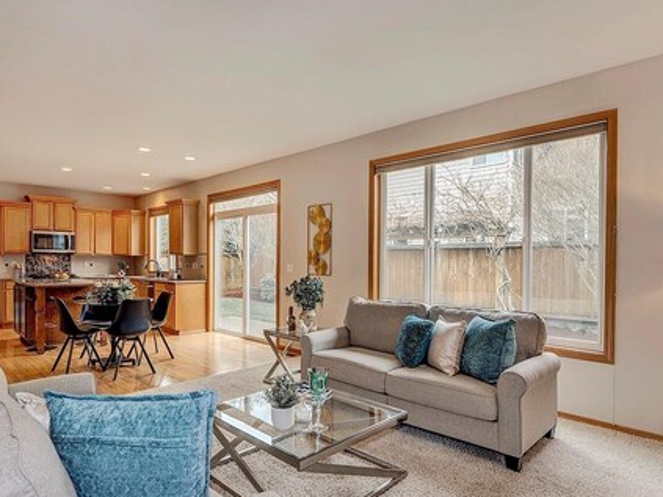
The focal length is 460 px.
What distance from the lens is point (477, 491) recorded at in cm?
261

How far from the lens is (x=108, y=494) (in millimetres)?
1128

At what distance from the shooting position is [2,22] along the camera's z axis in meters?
2.49

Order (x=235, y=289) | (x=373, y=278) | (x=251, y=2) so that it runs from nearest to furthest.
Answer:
(x=251, y=2), (x=373, y=278), (x=235, y=289)

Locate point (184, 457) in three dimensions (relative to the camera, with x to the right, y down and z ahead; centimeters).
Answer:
(-39, 55, 118)

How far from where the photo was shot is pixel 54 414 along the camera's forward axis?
1.16m

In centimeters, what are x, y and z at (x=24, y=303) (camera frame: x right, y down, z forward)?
(-424, 76, 592)

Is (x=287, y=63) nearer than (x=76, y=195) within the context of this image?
Yes

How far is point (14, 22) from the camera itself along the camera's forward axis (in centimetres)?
250

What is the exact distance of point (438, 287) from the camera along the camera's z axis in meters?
4.70

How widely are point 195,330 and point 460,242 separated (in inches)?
187

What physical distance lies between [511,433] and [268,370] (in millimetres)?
2769

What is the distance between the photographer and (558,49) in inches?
127

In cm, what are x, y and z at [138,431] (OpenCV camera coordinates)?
(-51, 48, 116)

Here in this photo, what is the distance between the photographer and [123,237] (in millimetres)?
9126

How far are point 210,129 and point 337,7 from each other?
8.58ft

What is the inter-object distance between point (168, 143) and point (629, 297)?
4.70 m

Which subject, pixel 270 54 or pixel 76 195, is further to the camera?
pixel 76 195

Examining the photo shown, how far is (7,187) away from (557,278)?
8824 mm

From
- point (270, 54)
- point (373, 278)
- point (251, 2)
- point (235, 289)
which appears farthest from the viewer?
point (235, 289)

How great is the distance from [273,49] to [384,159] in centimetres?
223

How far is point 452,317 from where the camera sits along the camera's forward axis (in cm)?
371

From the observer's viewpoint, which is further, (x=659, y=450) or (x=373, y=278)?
(x=373, y=278)
